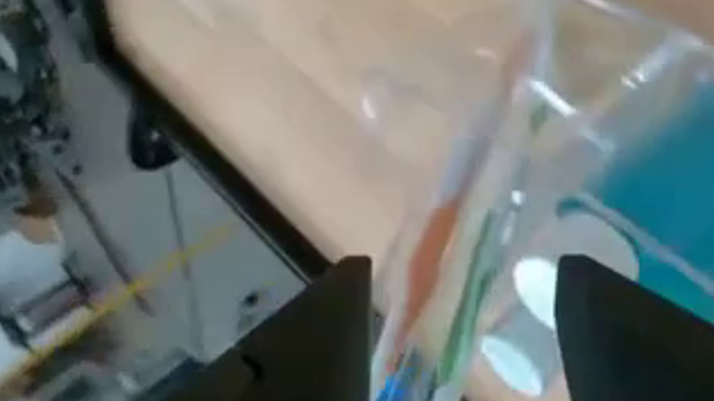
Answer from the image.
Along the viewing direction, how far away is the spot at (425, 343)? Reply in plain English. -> Close to 19.4 cm.
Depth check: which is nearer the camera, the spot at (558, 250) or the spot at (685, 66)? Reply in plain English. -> Going with the spot at (558, 250).
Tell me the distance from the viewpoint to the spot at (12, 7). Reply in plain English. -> About 416.4 cm from the camera.
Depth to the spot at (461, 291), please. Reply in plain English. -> 20.0 cm or so.
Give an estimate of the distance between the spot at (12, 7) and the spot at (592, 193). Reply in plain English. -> roughly 458.8 cm
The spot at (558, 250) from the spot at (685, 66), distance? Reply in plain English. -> Approximately 8.9 cm.
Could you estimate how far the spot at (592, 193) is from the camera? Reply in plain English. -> It's 18.4 cm away.
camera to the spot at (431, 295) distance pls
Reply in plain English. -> Somewhere near 19.9 cm.
